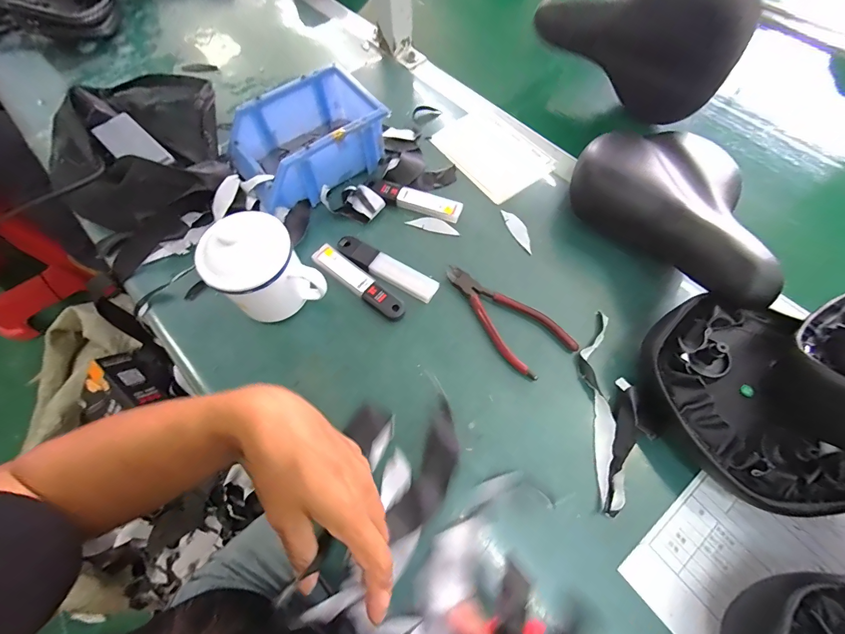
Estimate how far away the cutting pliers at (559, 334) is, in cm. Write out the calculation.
Edges: (450, 266), (578, 349)
True size across the view ≈ 16.4 cm
Size in the image = √((578 − 450)² + (349 − 266)²) = 153 px
Focal length ≈ 370 px
Distance from the camera = focal length × true size / size in the image = 370 × 16.4 / 153 = 39.7 cm
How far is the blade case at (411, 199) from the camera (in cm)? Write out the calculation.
Edges: (370, 186), (460, 214)
True size across the view ≈ 11.7 cm
Size in the image = √((460 − 370)² + (214 − 186)²) = 94 px
Distance from the camera = focal length × true size / size in the image = 370 × 11.7 / 94 = 46.1 cm
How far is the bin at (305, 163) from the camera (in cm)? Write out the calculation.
Edges: (239, 173), (382, 103)
True size across the view ≈ 20.2 cm
Size in the image = √((382 − 239)² + (173 − 103)²) = 159 px
Distance from the camera = focal length × true size / size in the image = 370 × 20.2 / 159 = 47.0 cm
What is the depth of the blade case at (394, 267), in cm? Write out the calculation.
Edges: (338, 242), (435, 294)
True size across the view ≈ 12.6 cm
Size in the image = √((435 − 338)² + (294 − 242)²) = 110 px
Distance from the camera = focal length × true size / size in the image = 370 × 12.6 / 110 = 42.4 cm
